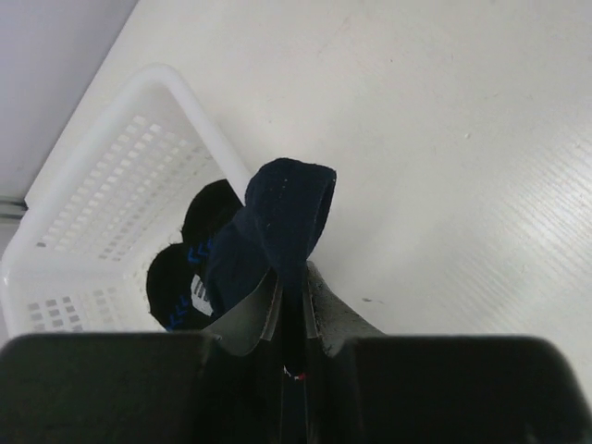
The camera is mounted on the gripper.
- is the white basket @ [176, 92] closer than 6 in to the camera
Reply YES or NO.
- NO
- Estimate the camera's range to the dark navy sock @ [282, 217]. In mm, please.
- Approximately 133 mm
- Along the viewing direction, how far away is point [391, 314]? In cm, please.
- Approximately 25.4 cm
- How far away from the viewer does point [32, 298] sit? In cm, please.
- Approximately 33.1 cm
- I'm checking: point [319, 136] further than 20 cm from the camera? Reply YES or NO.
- YES
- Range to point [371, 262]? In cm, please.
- Approximately 26.1 cm
